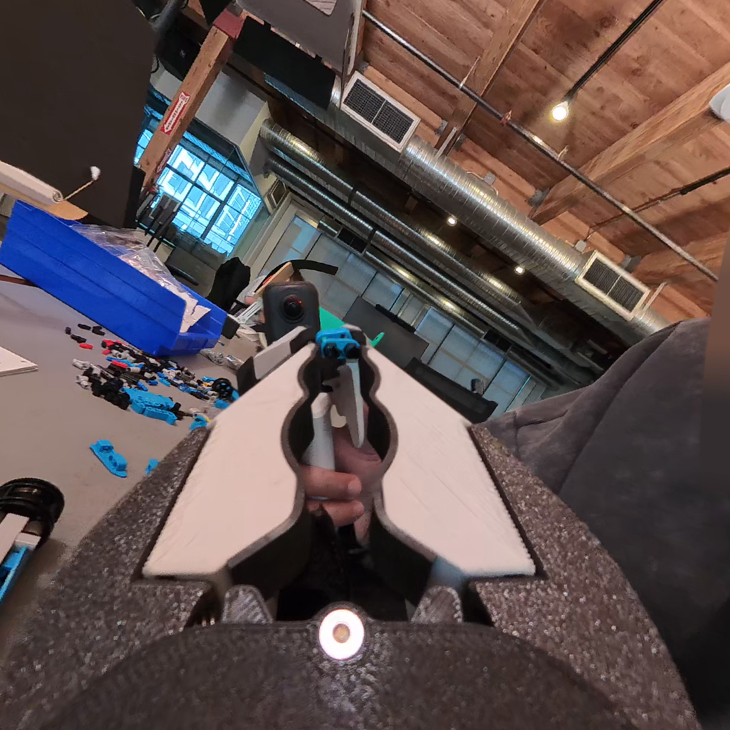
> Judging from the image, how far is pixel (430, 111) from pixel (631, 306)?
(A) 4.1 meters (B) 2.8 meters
B
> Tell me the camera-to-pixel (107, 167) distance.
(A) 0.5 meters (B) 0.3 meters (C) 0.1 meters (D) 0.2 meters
A
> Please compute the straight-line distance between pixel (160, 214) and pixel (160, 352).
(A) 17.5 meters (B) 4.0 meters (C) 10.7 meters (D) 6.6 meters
B
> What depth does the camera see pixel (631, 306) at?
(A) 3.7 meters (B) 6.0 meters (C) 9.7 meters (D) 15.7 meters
A
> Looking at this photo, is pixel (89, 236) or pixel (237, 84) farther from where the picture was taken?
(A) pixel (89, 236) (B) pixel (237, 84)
B
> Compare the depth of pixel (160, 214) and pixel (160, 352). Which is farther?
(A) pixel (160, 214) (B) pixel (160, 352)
A
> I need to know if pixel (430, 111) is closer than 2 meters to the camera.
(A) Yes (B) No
B
